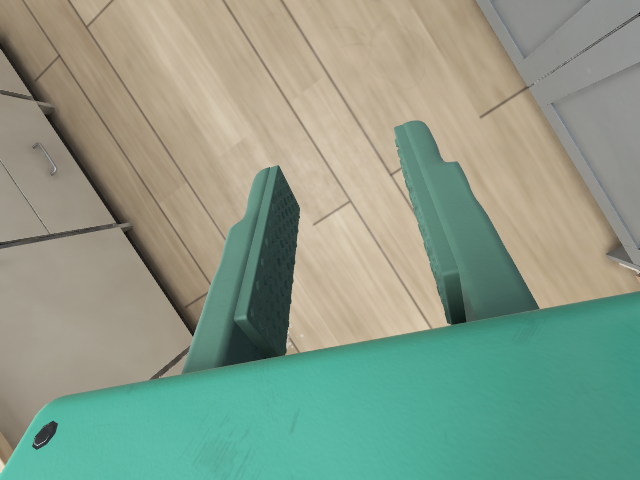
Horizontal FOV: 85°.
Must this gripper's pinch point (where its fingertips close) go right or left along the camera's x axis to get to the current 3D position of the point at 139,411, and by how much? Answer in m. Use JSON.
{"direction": "left", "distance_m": 0.037}

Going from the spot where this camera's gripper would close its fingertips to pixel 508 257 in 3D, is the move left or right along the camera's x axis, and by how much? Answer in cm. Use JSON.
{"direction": "right", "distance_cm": 2.7}

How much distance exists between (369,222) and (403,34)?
26.57 inches

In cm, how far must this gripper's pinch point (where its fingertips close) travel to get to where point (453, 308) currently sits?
8.4

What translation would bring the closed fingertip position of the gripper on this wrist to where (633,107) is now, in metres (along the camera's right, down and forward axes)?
(0.633, -0.238, 0.577)

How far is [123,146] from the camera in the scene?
1526 millimetres

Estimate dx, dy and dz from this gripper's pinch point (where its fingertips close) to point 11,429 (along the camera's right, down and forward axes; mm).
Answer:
(-744, 485, 694)

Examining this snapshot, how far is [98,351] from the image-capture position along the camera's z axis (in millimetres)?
1118

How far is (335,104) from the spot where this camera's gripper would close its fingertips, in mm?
1269

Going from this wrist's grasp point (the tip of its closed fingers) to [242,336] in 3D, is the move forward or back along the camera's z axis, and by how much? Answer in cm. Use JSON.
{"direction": "back", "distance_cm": 5.9}

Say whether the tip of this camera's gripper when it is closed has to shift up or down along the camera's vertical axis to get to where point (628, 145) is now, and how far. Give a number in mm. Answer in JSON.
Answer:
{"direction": "up", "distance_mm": 182}

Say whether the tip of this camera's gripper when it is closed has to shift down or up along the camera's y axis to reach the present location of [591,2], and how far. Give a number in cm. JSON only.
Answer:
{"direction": "up", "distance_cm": 40.8}

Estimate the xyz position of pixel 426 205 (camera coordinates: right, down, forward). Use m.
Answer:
(0.026, -0.008, 0.086)

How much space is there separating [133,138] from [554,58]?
1.521 m

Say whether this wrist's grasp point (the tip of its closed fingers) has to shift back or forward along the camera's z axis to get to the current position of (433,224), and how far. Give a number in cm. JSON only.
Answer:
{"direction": "back", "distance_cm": 6.2}

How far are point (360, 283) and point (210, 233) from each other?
0.676 m

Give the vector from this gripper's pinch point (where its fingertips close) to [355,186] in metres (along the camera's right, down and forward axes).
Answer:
(0.128, -0.173, 1.214)

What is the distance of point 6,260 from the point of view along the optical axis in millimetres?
1028

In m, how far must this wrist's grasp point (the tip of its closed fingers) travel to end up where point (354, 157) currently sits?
1.235

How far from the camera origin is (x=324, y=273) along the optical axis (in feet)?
4.736
